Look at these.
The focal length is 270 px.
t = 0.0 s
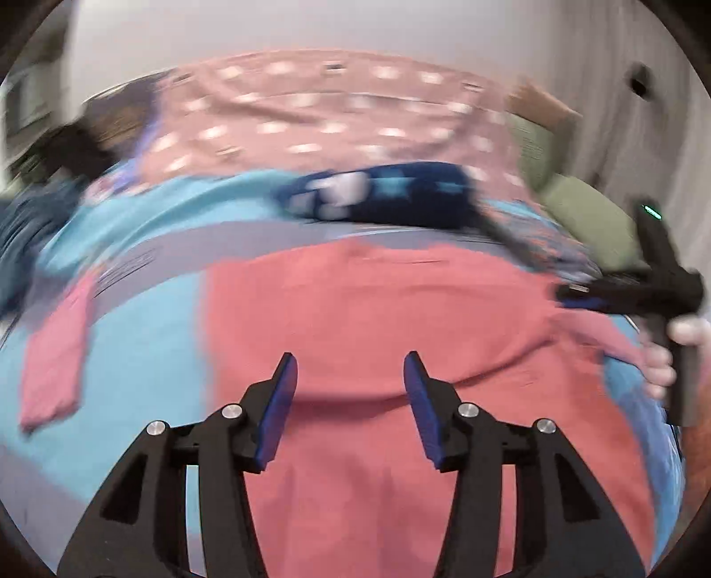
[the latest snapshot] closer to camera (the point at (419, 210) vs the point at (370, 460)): the point at (370, 460)
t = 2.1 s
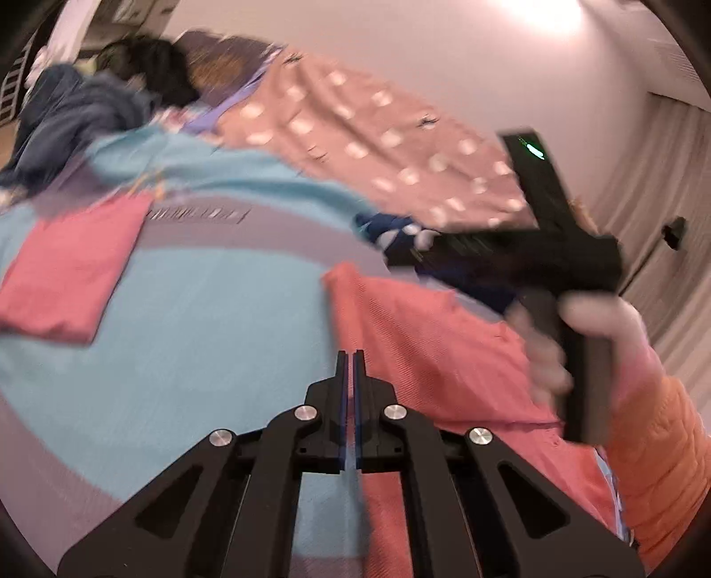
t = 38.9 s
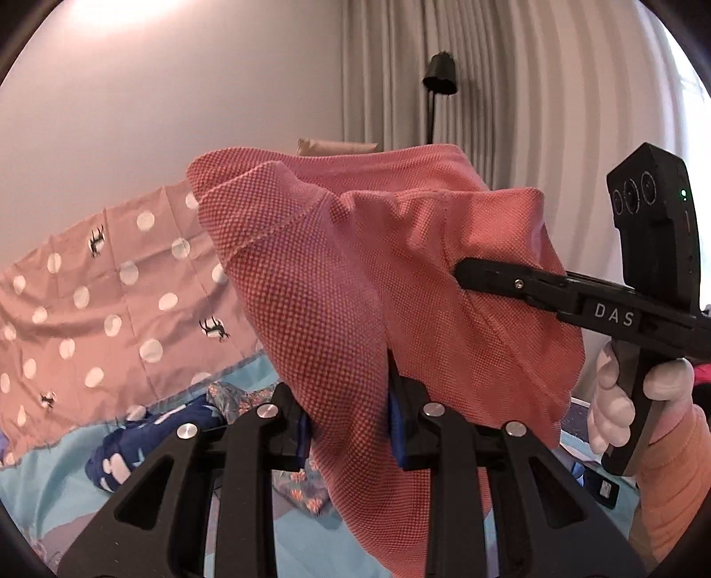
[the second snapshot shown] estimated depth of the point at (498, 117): 38.0 inches
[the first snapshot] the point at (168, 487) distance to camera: 1.7 inches
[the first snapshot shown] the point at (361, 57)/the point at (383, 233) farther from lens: the point at (361, 57)
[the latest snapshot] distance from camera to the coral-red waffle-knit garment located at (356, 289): 4.1 inches
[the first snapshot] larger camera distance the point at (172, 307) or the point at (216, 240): the point at (216, 240)
